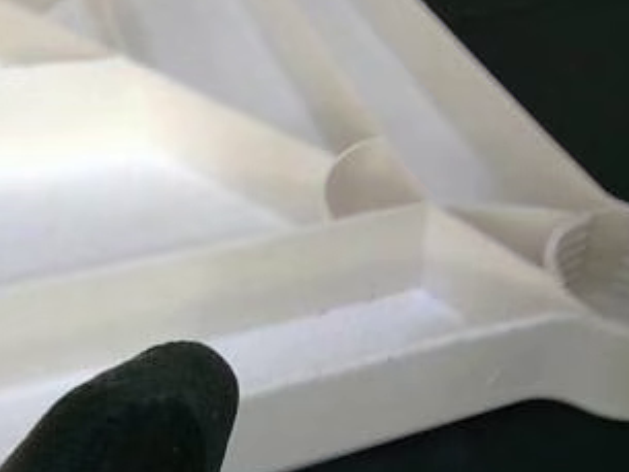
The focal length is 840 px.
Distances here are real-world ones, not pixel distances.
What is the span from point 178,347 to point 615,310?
153 millimetres

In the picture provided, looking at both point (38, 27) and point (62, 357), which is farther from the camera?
point (38, 27)

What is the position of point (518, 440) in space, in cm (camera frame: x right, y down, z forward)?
(5.1, 5.2, 20.7)

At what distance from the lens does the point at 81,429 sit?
0.076 m

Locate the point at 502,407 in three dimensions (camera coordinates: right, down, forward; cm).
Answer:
(4.8, 4.5, 21.3)

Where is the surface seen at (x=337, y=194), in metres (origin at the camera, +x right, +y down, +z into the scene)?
(0.007, -0.012, 0.246)

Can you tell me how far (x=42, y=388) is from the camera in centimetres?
21.7

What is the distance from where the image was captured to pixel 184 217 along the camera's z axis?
11.02 inches

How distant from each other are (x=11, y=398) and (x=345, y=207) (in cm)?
9.9

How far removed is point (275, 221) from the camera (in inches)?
10.73

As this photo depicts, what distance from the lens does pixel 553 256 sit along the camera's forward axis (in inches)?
8.18

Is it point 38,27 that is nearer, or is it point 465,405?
point 465,405

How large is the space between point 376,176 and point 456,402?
7.3 cm

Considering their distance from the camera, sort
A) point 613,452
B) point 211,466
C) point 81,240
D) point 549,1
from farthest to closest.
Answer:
point 549,1, point 81,240, point 613,452, point 211,466

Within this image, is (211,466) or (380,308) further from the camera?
(380,308)

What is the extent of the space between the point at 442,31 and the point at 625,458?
0.559 ft

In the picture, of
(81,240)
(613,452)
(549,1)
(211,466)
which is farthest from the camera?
(549,1)

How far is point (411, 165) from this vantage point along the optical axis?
29.5cm

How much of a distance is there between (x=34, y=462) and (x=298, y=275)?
15.6 centimetres

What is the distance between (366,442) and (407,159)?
0.403 feet

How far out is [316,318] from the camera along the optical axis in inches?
9.13

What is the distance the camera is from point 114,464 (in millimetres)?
74

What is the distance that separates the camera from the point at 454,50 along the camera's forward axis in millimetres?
299
